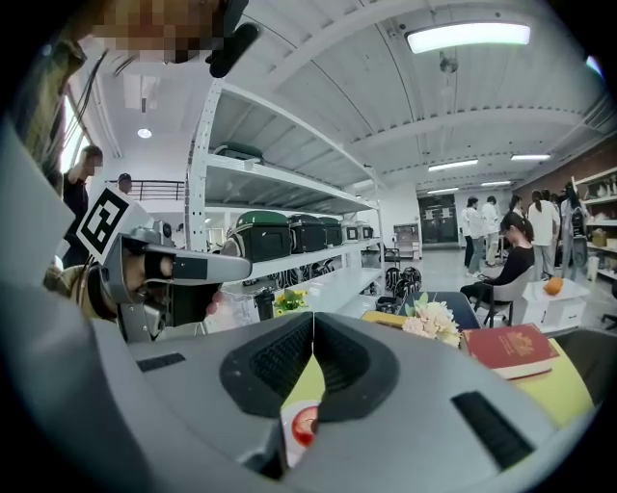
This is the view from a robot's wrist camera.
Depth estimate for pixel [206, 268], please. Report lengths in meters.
The depth is 0.118 m.
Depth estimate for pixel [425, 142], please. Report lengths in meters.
The depth is 2.217 m.
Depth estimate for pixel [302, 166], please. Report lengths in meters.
The depth is 1.407 m.
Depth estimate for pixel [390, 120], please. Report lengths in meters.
The depth is 1.821 m.
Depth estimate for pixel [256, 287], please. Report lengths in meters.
The depth is 2.599 m.
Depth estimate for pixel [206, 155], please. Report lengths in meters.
The depth is 0.400 m.
